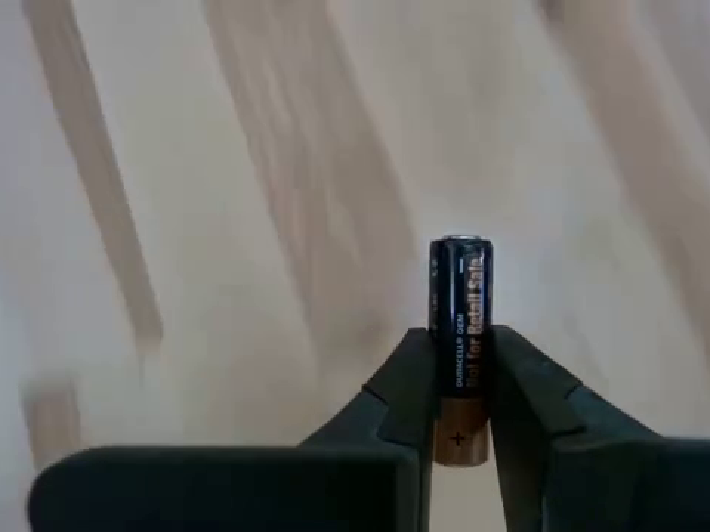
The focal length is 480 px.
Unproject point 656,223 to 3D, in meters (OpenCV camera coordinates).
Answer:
(0.118, -0.017, 0.177)

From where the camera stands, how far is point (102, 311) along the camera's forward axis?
0.526 feet

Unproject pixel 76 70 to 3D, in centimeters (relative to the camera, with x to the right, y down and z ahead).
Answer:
(-9.8, -6.9, 17.9)

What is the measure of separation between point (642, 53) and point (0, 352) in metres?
0.263

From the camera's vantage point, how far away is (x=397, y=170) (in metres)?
0.176

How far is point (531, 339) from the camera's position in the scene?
0.540ft

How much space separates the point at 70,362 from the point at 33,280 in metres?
0.030

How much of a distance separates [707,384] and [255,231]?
0.173m

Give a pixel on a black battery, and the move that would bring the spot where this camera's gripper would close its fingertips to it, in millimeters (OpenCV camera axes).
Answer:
(459, 319), offset (0, -8, -10)

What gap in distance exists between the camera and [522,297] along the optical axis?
0.168 metres

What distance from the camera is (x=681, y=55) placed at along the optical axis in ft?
0.642

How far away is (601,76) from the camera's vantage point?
19.1 cm

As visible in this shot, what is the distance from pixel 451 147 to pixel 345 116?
0.137ft

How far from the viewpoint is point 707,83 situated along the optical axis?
19.3cm

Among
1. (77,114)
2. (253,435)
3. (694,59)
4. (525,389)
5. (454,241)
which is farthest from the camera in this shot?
(694,59)

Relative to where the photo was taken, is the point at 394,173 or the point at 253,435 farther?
the point at 394,173

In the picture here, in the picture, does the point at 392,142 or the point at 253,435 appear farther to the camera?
the point at 392,142

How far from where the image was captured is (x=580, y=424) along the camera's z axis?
0.061 metres
